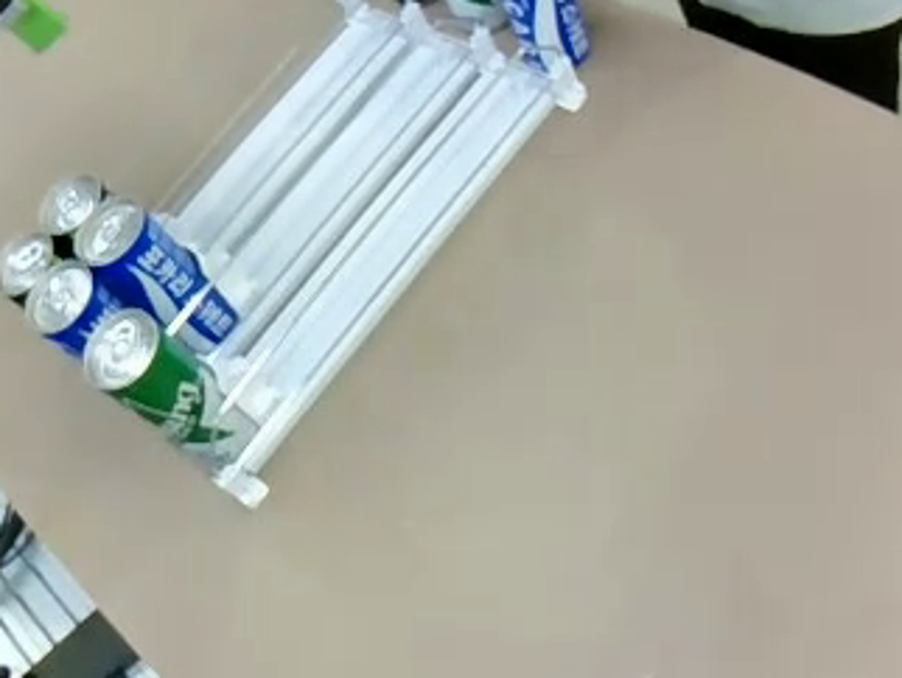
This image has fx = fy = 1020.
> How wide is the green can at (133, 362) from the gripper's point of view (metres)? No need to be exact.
approx. 0.05 meters
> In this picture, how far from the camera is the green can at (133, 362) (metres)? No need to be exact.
approx. 0.57 meters
